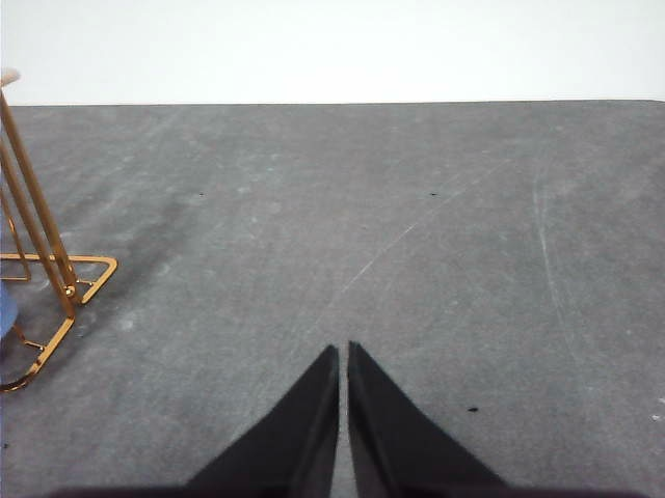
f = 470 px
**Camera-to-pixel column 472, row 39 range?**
62.7 cm

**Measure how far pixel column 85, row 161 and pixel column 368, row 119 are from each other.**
30.1 cm

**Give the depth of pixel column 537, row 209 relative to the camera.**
37.3 cm

